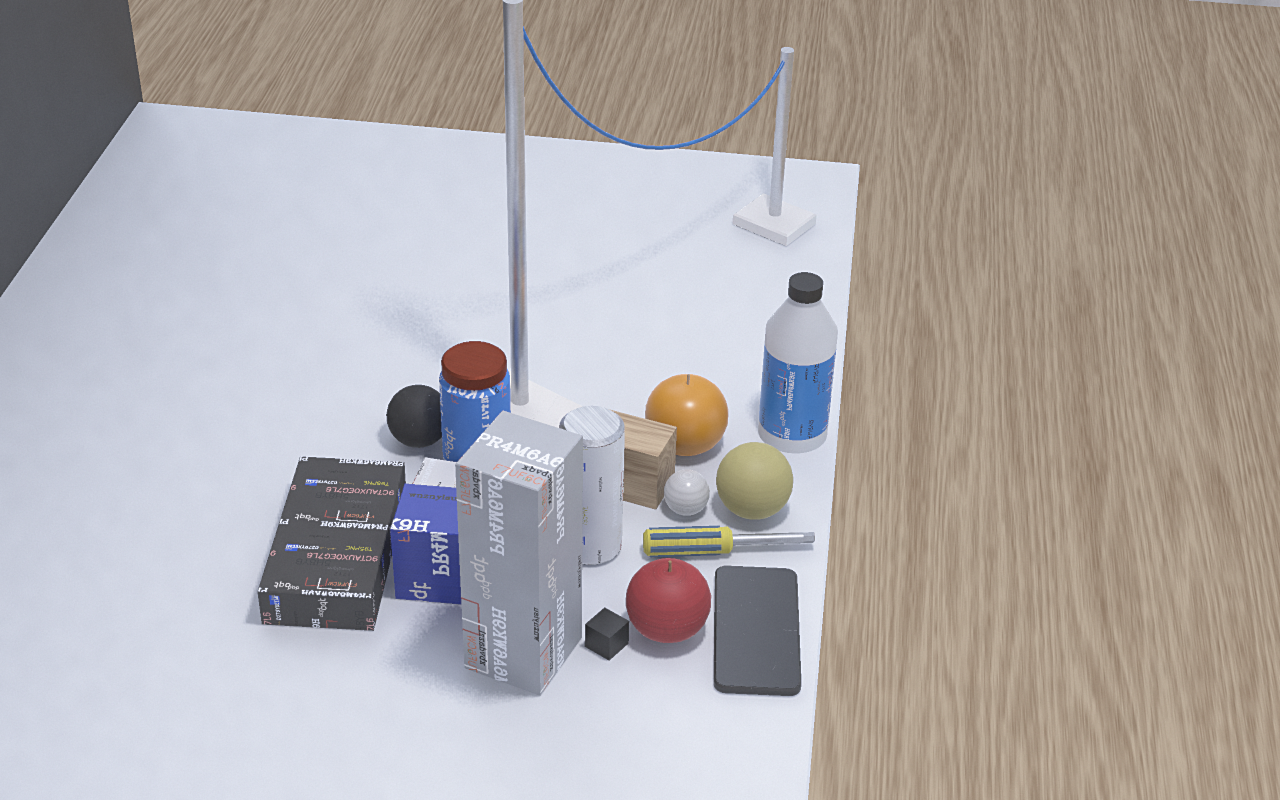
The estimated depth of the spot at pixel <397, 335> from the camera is 187cm.
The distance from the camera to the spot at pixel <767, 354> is 170cm.
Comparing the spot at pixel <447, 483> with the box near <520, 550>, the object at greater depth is the spot at pixel <447, 483>.
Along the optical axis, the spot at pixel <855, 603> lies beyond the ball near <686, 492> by 121cm.
